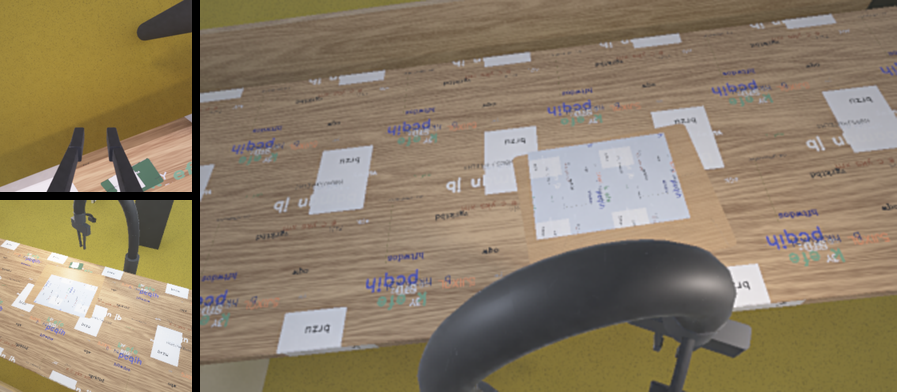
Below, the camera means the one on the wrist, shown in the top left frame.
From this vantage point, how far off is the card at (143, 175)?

9.1 inches

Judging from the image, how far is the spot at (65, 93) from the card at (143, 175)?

28.6 inches

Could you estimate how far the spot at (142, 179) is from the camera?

9.2 inches

